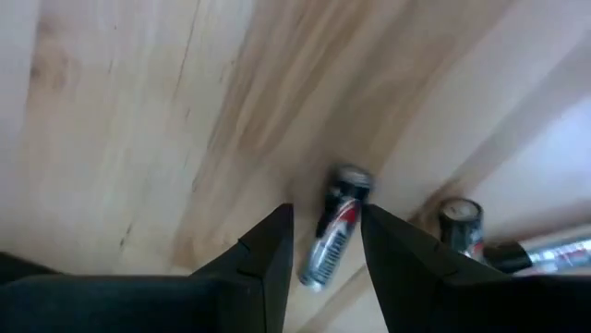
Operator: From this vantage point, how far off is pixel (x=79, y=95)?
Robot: around 0.093 m
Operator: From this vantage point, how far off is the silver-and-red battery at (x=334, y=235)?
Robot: around 0.106 m
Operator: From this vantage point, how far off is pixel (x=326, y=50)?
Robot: around 0.083 m
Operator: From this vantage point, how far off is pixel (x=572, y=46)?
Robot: around 0.080 m
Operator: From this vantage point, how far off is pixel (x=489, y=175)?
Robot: around 0.101 m
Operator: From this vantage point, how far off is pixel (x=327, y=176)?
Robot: around 0.103 m
